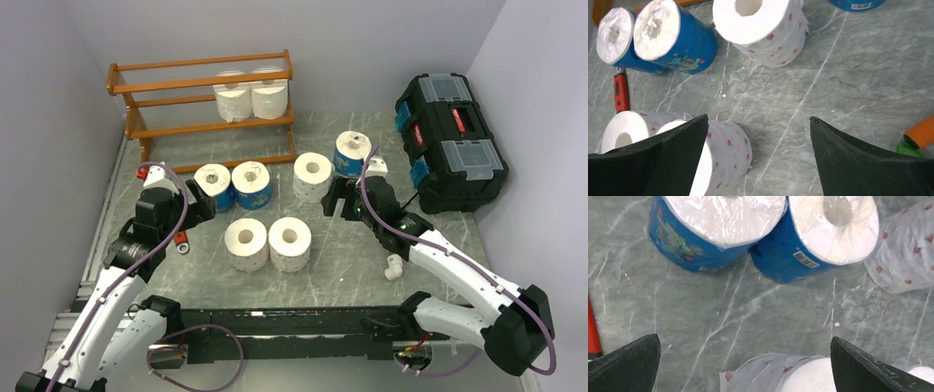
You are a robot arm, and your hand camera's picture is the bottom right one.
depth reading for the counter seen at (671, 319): 307 mm
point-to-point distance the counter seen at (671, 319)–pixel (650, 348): 178 mm
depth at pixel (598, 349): 266 mm
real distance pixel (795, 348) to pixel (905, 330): 197 mm
